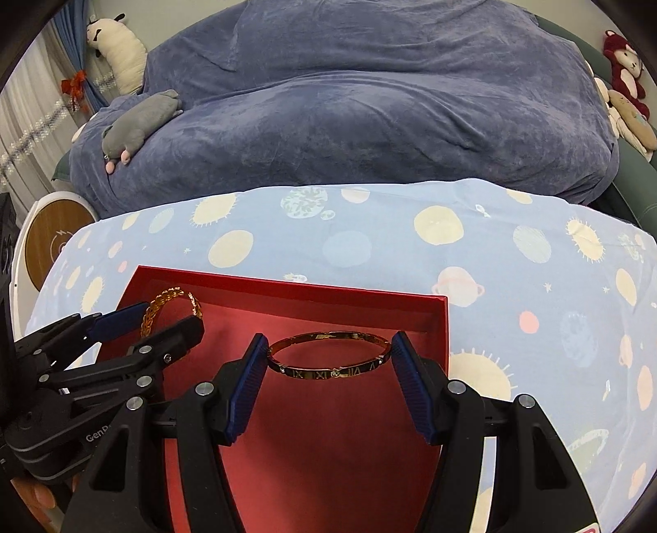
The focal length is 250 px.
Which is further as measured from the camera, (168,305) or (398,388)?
(168,305)

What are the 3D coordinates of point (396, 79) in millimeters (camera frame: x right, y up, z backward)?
(207, 608, -594)

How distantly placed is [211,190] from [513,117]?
0.941 metres

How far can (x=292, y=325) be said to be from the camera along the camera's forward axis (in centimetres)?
18.1

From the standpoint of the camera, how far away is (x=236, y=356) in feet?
0.568

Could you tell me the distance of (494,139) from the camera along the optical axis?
49.5cm

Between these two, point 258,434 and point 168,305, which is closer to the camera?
point 258,434

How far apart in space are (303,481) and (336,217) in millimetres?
219

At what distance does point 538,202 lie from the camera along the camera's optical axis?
21.4 centimetres

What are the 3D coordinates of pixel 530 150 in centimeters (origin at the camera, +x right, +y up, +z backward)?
(55.9, 35.2, -47.9)

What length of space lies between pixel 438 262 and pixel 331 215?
0.357ft

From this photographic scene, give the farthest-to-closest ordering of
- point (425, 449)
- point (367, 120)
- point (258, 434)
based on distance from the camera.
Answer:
point (367, 120) > point (258, 434) > point (425, 449)

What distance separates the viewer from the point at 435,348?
0.427 feet

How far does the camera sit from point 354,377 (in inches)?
6.06

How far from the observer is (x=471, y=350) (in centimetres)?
15.0

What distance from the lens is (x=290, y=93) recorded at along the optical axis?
0.629 m

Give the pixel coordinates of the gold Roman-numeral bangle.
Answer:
[325,371]

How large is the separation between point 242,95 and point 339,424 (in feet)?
3.561
